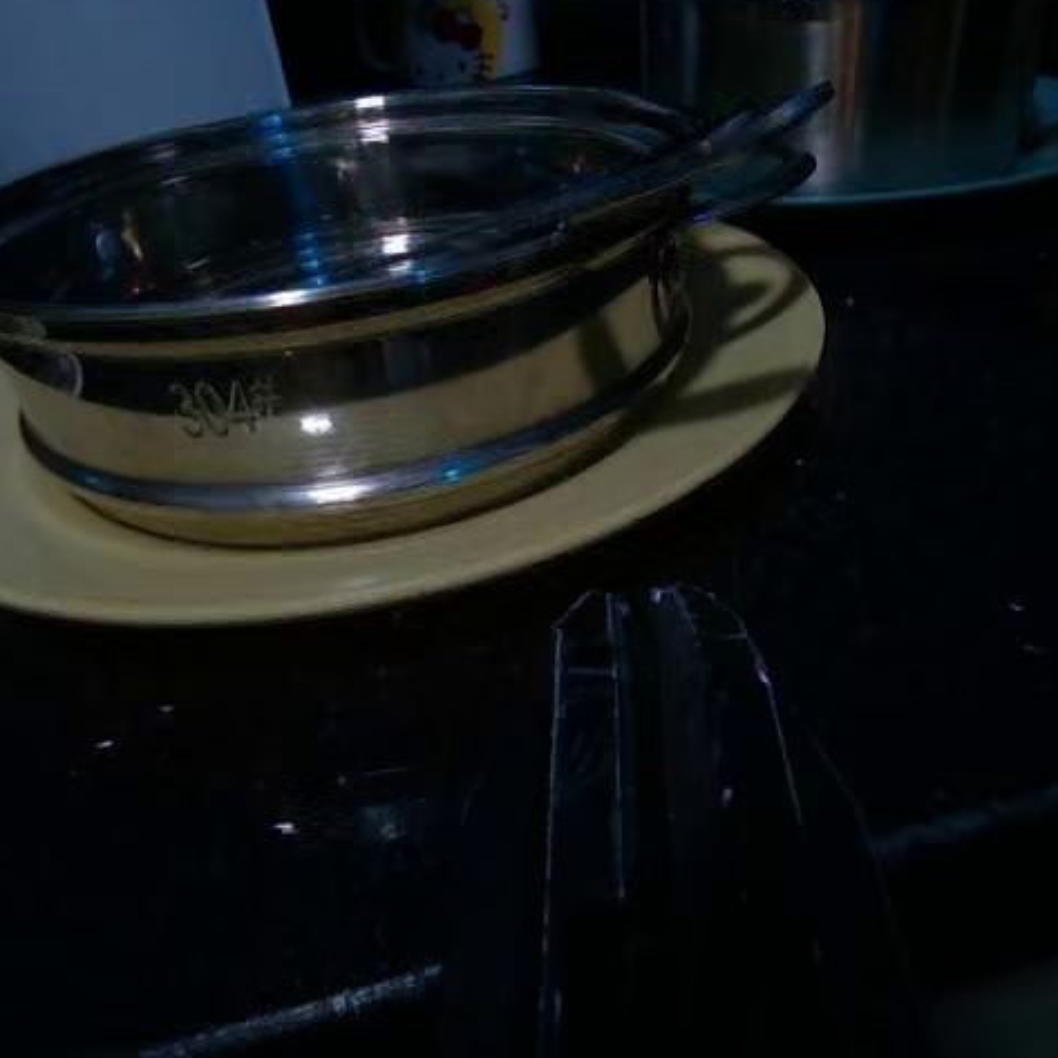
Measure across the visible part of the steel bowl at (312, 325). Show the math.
True size ≈ 14.0 cm
Opposite edges: (10, 375), (679, 266)
Size in the image = √((679 - 10)² + (375 - 266)²) = 678 px
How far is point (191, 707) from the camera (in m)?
0.156
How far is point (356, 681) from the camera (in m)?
0.158
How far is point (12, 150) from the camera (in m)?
0.395
